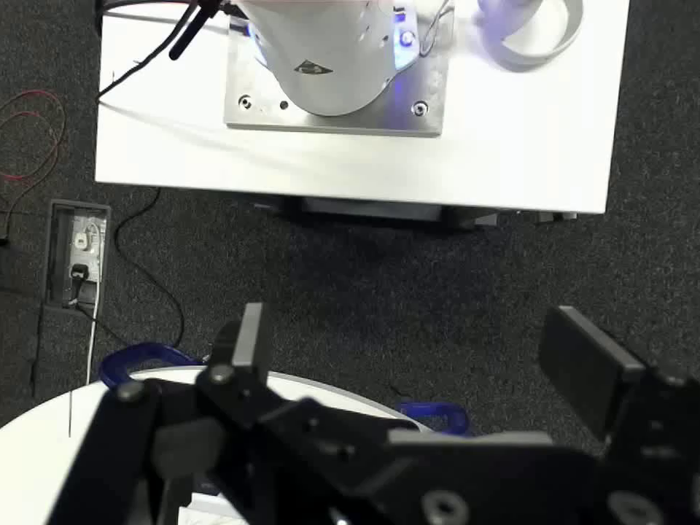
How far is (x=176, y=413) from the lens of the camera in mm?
109

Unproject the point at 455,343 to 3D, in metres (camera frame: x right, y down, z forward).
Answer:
(0.268, 0.209, 1.315)

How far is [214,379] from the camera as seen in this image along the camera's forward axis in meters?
0.111

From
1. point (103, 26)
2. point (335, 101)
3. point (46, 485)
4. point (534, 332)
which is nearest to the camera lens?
point (335, 101)

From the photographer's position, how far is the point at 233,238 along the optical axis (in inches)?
54.14

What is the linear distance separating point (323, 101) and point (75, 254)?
126.9cm

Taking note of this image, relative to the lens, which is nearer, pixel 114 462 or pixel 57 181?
pixel 114 462

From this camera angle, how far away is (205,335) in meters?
1.400

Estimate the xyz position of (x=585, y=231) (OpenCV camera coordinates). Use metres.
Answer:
(0.569, -0.076, 1.271)

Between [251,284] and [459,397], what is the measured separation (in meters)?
0.626

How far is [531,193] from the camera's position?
1.803 feet

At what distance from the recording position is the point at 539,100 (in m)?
0.544

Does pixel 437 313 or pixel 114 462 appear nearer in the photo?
pixel 114 462

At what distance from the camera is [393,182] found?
0.563m

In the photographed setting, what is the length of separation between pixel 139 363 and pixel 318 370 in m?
0.707

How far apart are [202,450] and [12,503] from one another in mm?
794

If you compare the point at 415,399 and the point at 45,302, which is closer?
the point at 415,399

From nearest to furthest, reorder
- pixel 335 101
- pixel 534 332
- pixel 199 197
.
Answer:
pixel 335 101, pixel 534 332, pixel 199 197

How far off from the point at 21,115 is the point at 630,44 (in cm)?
168.6

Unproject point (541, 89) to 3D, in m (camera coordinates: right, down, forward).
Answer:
(0.199, -0.182, 0.543)

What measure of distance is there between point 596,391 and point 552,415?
1.290m

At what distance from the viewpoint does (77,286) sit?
1.470 m

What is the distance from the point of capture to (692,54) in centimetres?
123.3
